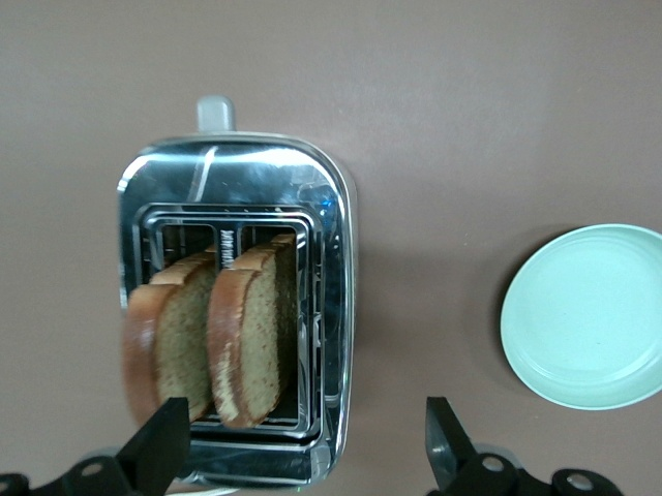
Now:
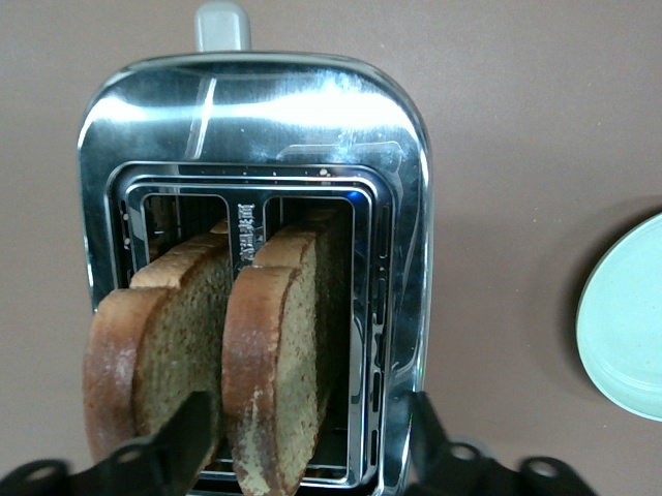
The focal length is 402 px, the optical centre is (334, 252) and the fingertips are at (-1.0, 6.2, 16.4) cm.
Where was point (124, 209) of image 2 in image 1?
[145, 234]
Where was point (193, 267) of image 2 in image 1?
[192, 272]
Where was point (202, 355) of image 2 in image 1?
[197, 335]
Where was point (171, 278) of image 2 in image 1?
[177, 279]
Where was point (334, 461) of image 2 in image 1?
[290, 416]
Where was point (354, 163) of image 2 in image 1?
[295, 204]
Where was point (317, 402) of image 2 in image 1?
[278, 372]
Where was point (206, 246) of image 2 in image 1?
[201, 259]
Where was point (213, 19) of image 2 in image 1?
[209, 106]
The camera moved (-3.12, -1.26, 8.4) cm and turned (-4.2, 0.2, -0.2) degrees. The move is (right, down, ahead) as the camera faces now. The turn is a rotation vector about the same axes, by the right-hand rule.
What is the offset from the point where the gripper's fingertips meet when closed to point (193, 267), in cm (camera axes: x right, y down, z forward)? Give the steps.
Match in image 1: (192, 272)
Lens distortion: small
Corrected for the turn = (192, 272) rotated by (4.2, -0.2, 0.2) degrees = (191, 242)
Parallax in y = 242 − 267 = -25 px
Pixels from centre = 242 − 252 = -10 px
Depth = (focal length × move down − pixels from centre × move ahead) ÷ parallax = (402 × (-1.26) − (-10) × 8.4) ÷ (-25) = (-506.52 − (-84)) ÷ (-25) = -422.52 ÷ (-25) = 16.9 cm
Right of the camera = (x − centre x) × depth ÷ focal length = (193 − 334) × 16.9 ÷ 402 = -5.9 cm
Down from the camera = (y − centre y) × depth ÷ focal length = (267 − 252) × 16.9 ÷ 402 = 0.6 cm
Offset = (right, down, depth) − fingertips = (-5.9, 0.6, 16.9) − (-1.0, 6.2, 16.4) = (-4.9, -5.6, 0.5) cm
Between the fingers? no
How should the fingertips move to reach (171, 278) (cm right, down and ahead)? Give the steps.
Match in image 1: (177, 279)
Lens distortion: small
Corrected for the turn = (177, 279) rotated by (4.2, -0.2, 0.2) degrees = (176, 249)
Parallax in y = 249 − 278 = -29 px
Pixels from centre = 249 − 252 = -3 px
Depth = (focal length × move down − pixels from centre × move ahead) ÷ parallax = (402 × (-1.26) − (-3) × 8.4) ÷ (-29) = (-506.52 − (-25.2)) ÷ (-29) = -481.32 ÷ (-29) = 16.6 cm
Right of the camera = (x − centre x) × depth ÷ focal length = (171 − 334) × 16.6 ÷ 402 = -6.7 cm
Down from the camera = (y − centre y) × depth ÷ focal length = (278 − 252) × 16.6 ÷ 402 = 1.1 cm
Offset = (right, down, depth) − fingertips = (-6.7, 1.1, 16.6) − (-1.0, 6.2, 16.4) = (-5.7, -5.1, 0.2) cm
Between the fingers? no
